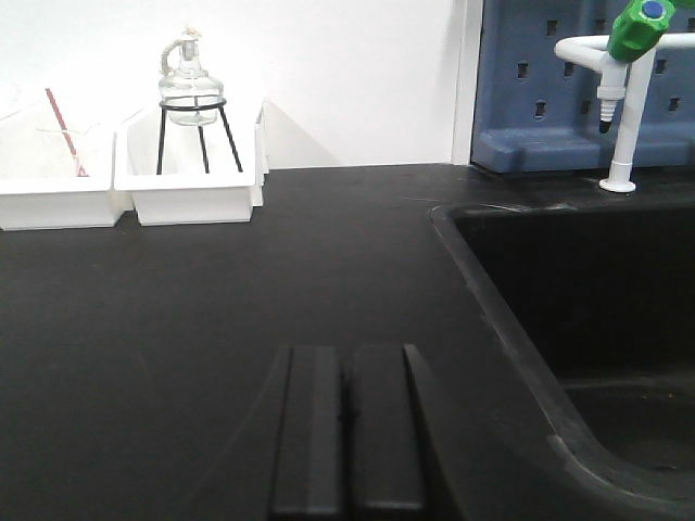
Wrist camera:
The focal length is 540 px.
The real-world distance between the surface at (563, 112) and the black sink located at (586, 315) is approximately thirty centimetres.
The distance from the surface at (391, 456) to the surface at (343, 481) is one centimetre.
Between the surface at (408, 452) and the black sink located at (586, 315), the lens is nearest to the surface at (408, 452).
